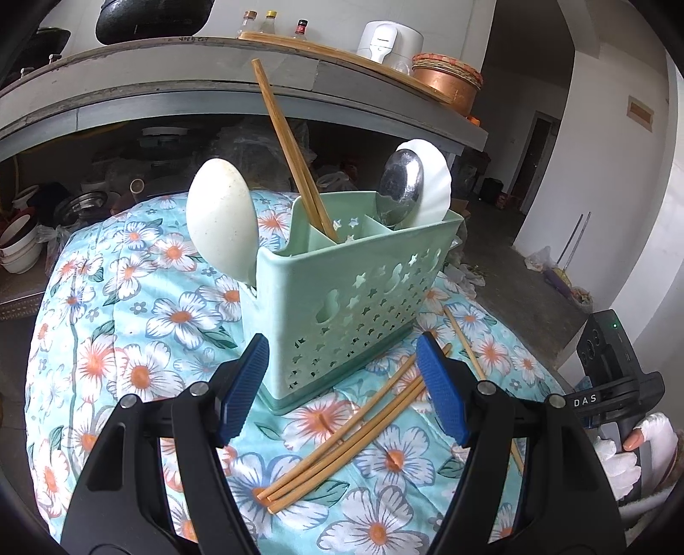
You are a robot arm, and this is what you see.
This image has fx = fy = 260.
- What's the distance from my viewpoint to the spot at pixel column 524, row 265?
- 2.054 m
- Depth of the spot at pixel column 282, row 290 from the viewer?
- 0.112 m
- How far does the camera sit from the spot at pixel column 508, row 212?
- 3.901 m
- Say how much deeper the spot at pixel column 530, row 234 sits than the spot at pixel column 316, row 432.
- 1.999 m
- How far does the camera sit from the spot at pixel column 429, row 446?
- 0.173 m
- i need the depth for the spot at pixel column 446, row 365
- 0.088 m
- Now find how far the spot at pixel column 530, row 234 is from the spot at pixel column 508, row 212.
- 2.118 m
